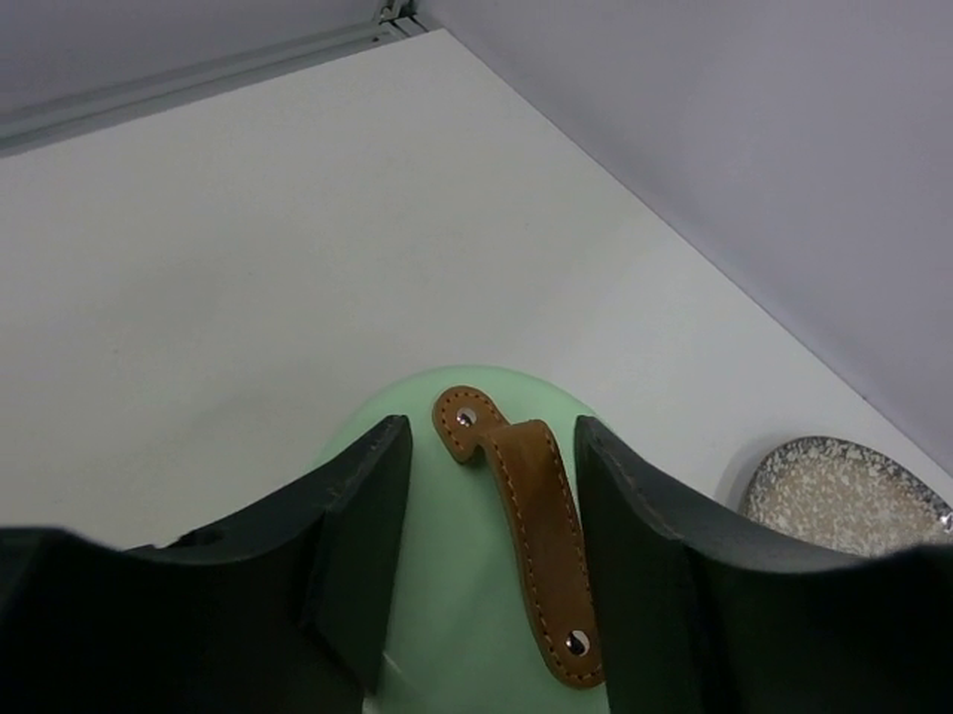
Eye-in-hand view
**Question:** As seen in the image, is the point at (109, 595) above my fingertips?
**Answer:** no

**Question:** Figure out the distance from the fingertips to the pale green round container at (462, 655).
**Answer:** 5.2 cm

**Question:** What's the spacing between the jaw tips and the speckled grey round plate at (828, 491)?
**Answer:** 39.9 cm

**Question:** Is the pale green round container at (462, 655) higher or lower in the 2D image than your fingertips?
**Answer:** lower

